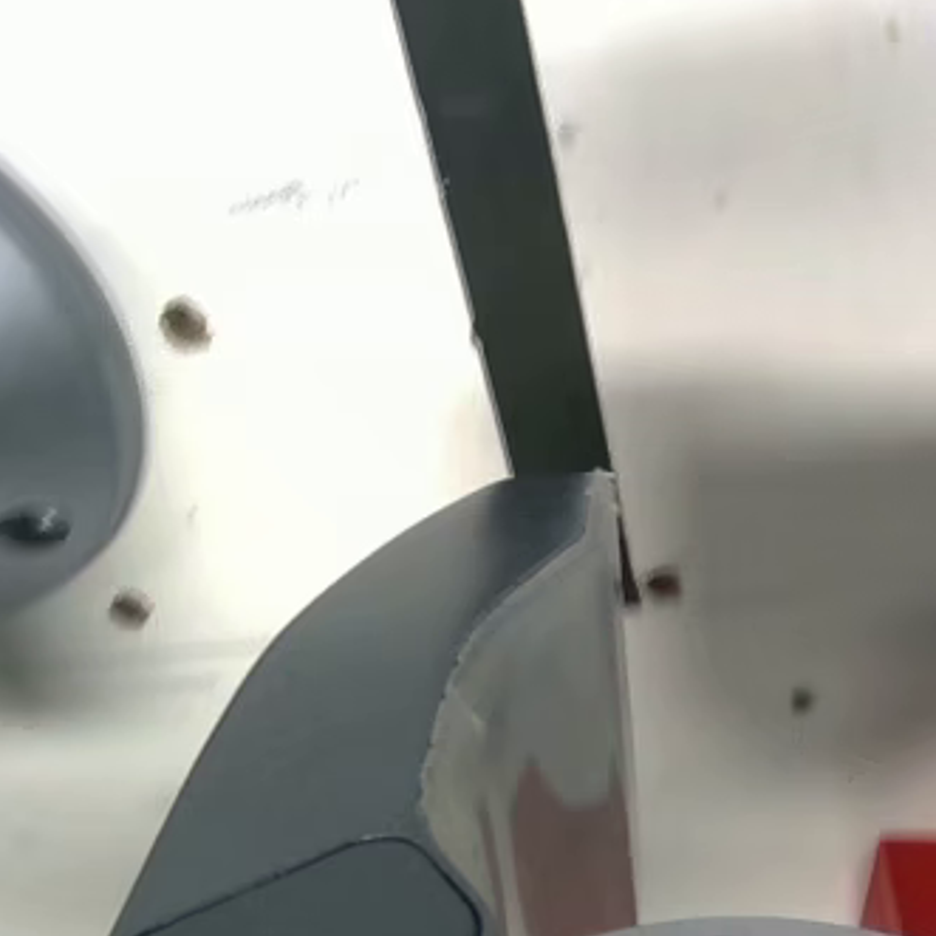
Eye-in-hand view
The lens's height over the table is 0.19m.
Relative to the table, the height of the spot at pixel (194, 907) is 0.14m.
